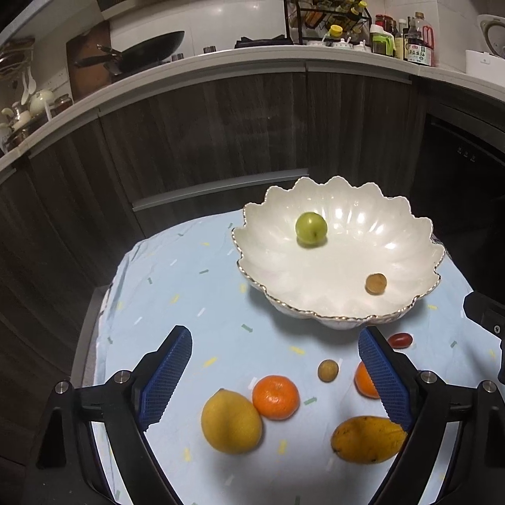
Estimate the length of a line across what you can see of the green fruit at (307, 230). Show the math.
Real span ≈ 4.9 cm
Edges: (295, 230), (327, 230)
Span in pixels = 327 - 295 = 32 px
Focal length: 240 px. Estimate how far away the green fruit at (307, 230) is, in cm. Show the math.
Depth = focal length · real span / span in pixels = 240 · 4.9 / 32 = 36.8 cm
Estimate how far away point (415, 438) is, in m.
0.043
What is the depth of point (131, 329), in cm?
27.5
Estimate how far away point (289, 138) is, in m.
0.615
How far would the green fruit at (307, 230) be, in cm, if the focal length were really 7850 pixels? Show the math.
Depth = focal length · real span / span in pixels = 7850 · 4.9 / 32 = 1202.0 cm
